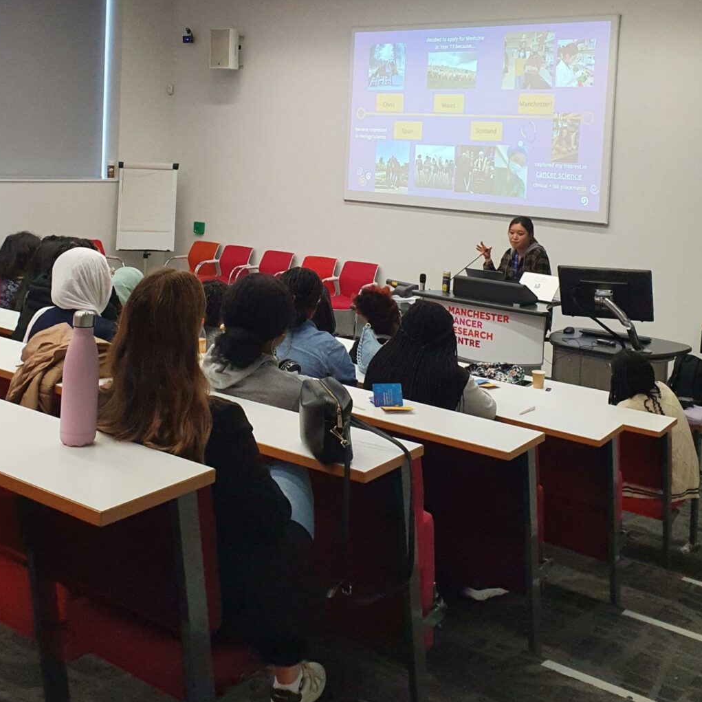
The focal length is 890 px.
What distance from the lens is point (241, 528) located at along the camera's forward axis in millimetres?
1914

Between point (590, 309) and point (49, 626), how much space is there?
11.8 ft

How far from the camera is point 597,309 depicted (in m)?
4.88

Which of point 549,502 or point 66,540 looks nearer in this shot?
point 66,540

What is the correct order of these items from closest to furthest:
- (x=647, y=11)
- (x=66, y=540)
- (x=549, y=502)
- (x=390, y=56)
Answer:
(x=66, y=540) < (x=549, y=502) < (x=647, y=11) < (x=390, y=56)

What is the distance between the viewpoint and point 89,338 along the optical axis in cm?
187

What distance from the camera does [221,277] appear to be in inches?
340

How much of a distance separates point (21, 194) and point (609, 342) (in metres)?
5.28

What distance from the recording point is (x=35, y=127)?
26.5ft

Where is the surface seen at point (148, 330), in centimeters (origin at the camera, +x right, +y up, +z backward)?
(-43, 4, -190)

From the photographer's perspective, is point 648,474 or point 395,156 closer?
point 648,474

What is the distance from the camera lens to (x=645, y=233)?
20.9 ft

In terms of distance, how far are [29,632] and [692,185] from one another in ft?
17.7

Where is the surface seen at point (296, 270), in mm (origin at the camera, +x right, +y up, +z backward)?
(-221, 327, -3608)

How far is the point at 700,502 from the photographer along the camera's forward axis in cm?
437

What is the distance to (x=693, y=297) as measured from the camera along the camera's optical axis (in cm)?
621

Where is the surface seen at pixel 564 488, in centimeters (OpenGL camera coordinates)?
(77, -50, -321)

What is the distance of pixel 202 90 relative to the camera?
867 centimetres

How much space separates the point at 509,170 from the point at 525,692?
5.00 m

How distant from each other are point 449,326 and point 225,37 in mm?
6132

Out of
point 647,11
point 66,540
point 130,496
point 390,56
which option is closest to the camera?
point 130,496

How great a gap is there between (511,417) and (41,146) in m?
6.51
